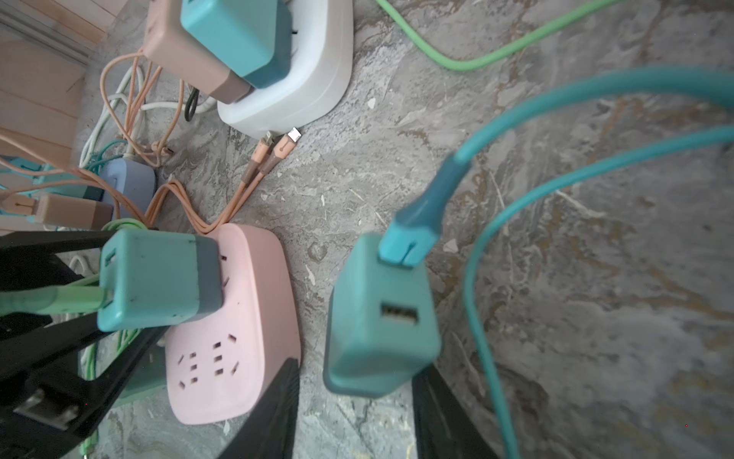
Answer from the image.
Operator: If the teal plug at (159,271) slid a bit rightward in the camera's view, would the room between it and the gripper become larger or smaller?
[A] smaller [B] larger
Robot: [A]
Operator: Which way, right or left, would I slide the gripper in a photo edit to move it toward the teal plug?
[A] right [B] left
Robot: [B]
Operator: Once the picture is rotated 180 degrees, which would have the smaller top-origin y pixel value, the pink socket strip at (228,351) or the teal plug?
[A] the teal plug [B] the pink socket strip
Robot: [B]
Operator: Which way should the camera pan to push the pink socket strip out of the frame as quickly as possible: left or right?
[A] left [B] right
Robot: [B]
